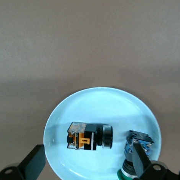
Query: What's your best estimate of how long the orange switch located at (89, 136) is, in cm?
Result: about 6.5 cm
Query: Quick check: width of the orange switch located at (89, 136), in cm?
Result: about 4.0 cm
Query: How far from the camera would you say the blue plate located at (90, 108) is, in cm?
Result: about 23.8 cm
